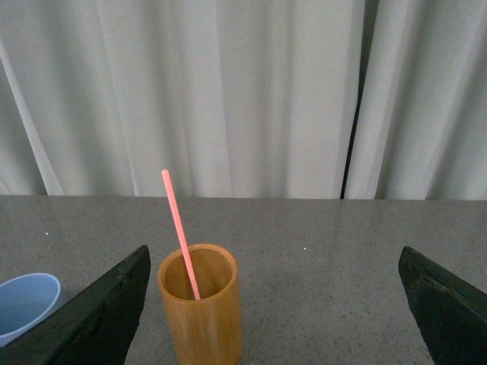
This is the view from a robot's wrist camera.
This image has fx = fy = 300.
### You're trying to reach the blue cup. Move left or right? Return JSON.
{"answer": "left"}

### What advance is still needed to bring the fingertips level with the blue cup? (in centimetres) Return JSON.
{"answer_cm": 15}

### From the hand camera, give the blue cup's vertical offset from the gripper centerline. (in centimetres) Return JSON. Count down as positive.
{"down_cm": 20}

